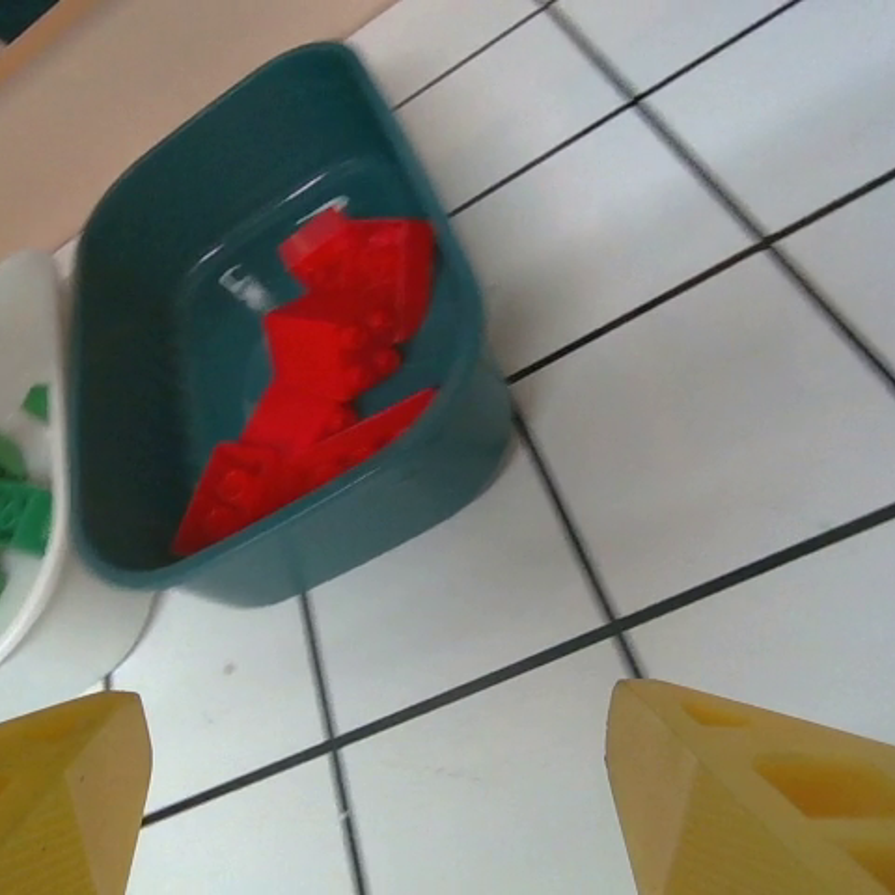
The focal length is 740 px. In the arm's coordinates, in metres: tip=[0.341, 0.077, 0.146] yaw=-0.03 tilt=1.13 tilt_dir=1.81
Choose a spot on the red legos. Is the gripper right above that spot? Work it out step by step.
Red legos: pixel (321, 401)
Spot straight below the gripper: (633, 839)
Gap right in the image ~ -0.078 m
Gap up in the image ~ 0.155 m
Image right, in the arm's axes = (cos(yaw), sin(yaw)) = (cos(-0.03), sin(-0.03)) = (1.000, -0.030)
Image up, in the arm's axes = (-sin(yaw), cos(yaw)) = (0.030, 1.000)
Move = gap right * image right + gap up * image up = -0.078 * (1.000, -0.030) + 0.155 * (0.030, 1.000) = (-0.073, 0.157) m
New position = tip + move = (0.341, 0.077) + (-0.073, 0.157) = (0.268, 0.234) m
Distance to move = sqrt((-0.073)**2 + 0.157**2) = 0.173 m
Lined up (within 0.02 m)? 0.173 >= 0.02, so no
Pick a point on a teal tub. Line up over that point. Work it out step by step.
Teal tub: pixel (135, 243)
Spot straight below the gripper: (633, 839)
Gap right in the image ~ -0.174 m
Gap up in the image ~ 0.279 m
Image right, in the arm's axes = (cos(yaw), sin(yaw)) = (cos(-0.03), sin(-0.03)) = (1.000, -0.030)
Image up, in the arm's axes = (-sin(yaw), cos(yaw)) = (0.030, 1.000)
Move = gap right * image right + gap up * image up = -0.174 * (1.000, -0.030) + 0.279 * (0.030, 1.000) = (-0.166, 0.284) m
New position = tip + move = (0.341, 0.077) + (-0.166, 0.284) = (0.175, 0.361) m
Distance to move = sqrt((-0.166)**2 + 0.284**2) = 0.329 m
Lined up already (within 0.02 m)? 0.329 >= 0.02, so no
